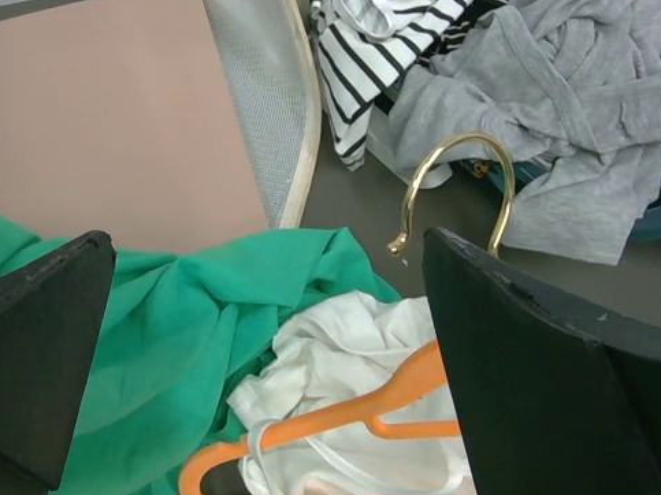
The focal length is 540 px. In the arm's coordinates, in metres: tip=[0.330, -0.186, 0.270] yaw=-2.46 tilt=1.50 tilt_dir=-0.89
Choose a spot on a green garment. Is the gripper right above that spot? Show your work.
Green garment: pixel (192, 322)
Where the gripper would land: (244, 412)
Offset right in the image: about -0.033 m
Offset up in the image: about 0.041 m
Image right, in the arm's axes = (cos(yaw), sin(yaw)) = (cos(-2.46), sin(-2.46)) = (-0.777, -0.630)
Image up, in the arm's axes = (-sin(yaw), cos(yaw)) = (0.630, -0.777)
Move = offset right * image right + offset up * image up = -0.033 * (-0.777, -0.630) + 0.041 * (0.630, -0.777) = (0.051, -0.011) m
Goal = tip + move = (0.330, -0.186) + (0.051, -0.011) = (0.381, -0.197) m
Distance to move = sqrt(0.051^2 + (-0.011)^2) = 0.052 m
Lined up (within 0.02 m)? 0.052 >= 0.02, so no
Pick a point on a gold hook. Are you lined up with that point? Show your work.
Gold hook: pixel (456, 138)
Where the gripper would land: (244, 412)
Offset right in the image: about 0.137 m
Offset up in the image: about 0.163 m
Image right, in the arm's axes = (cos(yaw), sin(yaw)) = (cos(-2.46), sin(-2.46)) = (-0.777, -0.630)
Image up, in the arm's axes = (-sin(yaw), cos(yaw)) = (0.630, -0.777)
Move = offset right * image right + offset up * image up = 0.137 * (-0.777, -0.630) + 0.163 * (0.630, -0.777) = (-0.004, -0.213) m
Goal = tip + move = (0.330, -0.186) + (-0.004, -0.213) = (0.326, -0.399) m
Distance to move = sqrt((-0.004)^2 + (-0.213)^2) = 0.213 m
Lined up (within 0.02 m)? 0.213 >= 0.02, so no
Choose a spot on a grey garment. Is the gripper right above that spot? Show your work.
Grey garment: pixel (575, 73)
Where the gripper would land: (244, 412)
Offset right in the image: about 0.219 m
Offset up in the image: about 0.201 m
Image right, in the arm's axes = (cos(yaw), sin(yaw)) = (cos(-2.46), sin(-2.46)) = (-0.777, -0.630)
Image up, in the arm's axes = (-sin(yaw), cos(yaw)) = (0.630, -0.777)
Move = offset right * image right + offset up * image up = 0.219 * (-0.777, -0.630) + 0.201 * (0.630, -0.777) = (-0.044, -0.294) m
Goal = tip + move = (0.330, -0.186) + (-0.044, -0.294) = (0.286, -0.480) m
Distance to move = sqrt((-0.044)^2 + (-0.294)^2) = 0.297 m
Lined up (within 0.02 m)? 0.297 >= 0.02, so no
